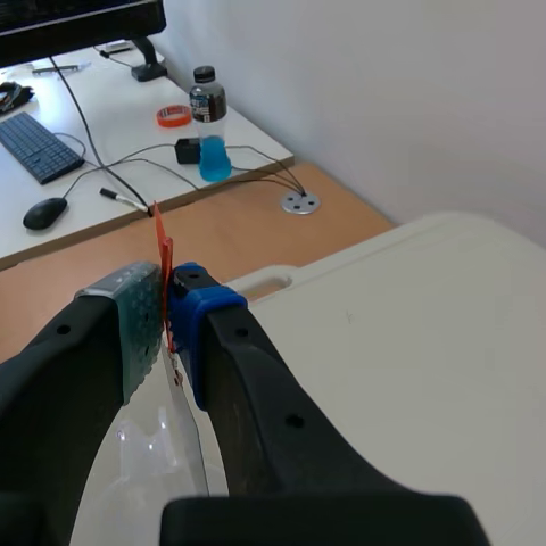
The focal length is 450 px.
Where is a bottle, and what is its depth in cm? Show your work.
Location: (208, 101)
Opposite edges: (205, 66), (216, 181)
Apparent span = sqrt((216 - 205)**2 + (181 - 66)**2) = 116 px
Real span ~ 22.9 cm
Distance from the camera = focal length * real span / apparent span = 450 * 22.9 / 116 = 88.8 cm
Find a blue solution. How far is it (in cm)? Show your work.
Location: (216, 167)
Opposite edges: (215, 137), (215, 181)
Apparent span = 181 - 137 = 44 px
Real span ~ 9.0 cm
Distance from the camera = focal length * real span / apparent span = 450 * 9.0 / 44 = 92.0 cm
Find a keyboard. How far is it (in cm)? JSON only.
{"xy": [47, 158], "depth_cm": 106.2}
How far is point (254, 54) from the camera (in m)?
1.01
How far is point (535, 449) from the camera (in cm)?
28.5
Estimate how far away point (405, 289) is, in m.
0.39
